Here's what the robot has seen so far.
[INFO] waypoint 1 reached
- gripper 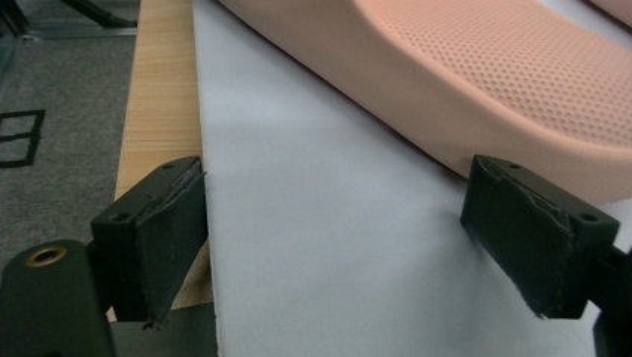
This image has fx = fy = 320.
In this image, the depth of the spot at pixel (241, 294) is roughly 7.8 centimetres.
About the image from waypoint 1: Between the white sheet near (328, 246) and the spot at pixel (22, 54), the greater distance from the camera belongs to the spot at pixel (22, 54).
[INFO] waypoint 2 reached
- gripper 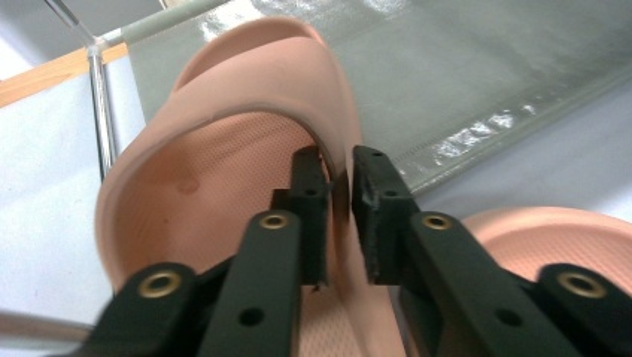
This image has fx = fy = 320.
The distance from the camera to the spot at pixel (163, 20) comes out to 28.5 centimetres.
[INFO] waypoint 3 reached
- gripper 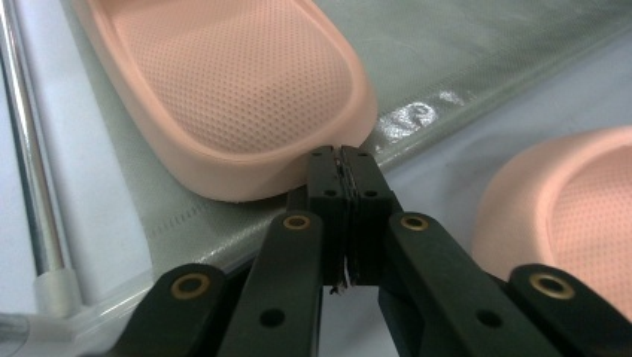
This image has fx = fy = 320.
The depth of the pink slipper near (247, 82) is 11.1 centimetres.
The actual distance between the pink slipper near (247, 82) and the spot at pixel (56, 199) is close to 9.1 centimetres.
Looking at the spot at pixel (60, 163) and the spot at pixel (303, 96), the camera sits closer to the spot at pixel (303, 96).
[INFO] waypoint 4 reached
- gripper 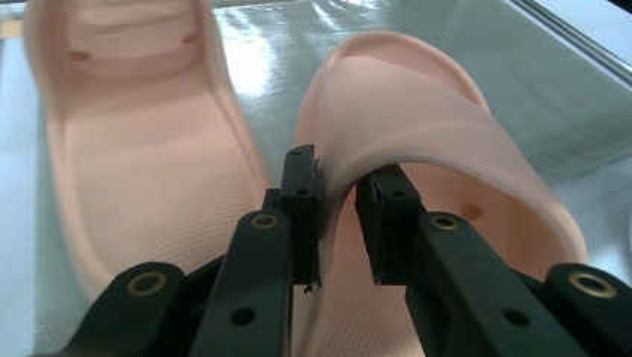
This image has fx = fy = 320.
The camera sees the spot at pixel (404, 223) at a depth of 7.9 centimetres.
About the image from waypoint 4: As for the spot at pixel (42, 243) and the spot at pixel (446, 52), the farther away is the spot at pixel (446, 52).
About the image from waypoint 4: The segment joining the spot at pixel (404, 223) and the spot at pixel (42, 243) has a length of 16.2 centimetres.
